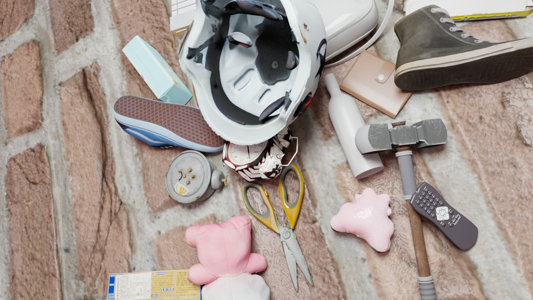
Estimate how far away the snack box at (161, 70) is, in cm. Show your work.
Edge pixels: (132, 38), (185, 104)
Physical span ≈ 18.5 cm
Apparent span = √((185 - 132)² + (104 - 38)²) = 85 px
Focal length ≈ 380 px
Distance from the camera = focal length × physical span / apparent span = 380 × 18.5 / 85 = 82.7 cm
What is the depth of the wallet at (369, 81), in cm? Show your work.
Edge pixels: (351, 66), (408, 99)
Physical span ≈ 12.0 cm
Apparent span = √((408 - 351)² + (99 - 66)²) = 66 px
Distance from the camera = focal length × physical span / apparent span = 380 × 12.0 / 66 = 69.1 cm
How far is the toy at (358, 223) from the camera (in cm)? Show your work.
Edge pixels: (331, 218), (389, 247)
Physical span ≈ 10.7 cm
Apparent span = √((389 - 331)² + (247 - 218)²) = 65 px
Distance from the camera = focal length × physical span / apparent span = 380 × 10.7 / 65 = 62.6 cm
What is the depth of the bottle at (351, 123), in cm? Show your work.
Edge pixels: (327, 74), (371, 175)
Physical span ≈ 19.5 cm
Apparent span = √((371 - 327)² + (175 - 74)²) = 110 px
Distance from the camera = focal length × physical span / apparent span = 380 × 19.5 / 110 = 67.4 cm
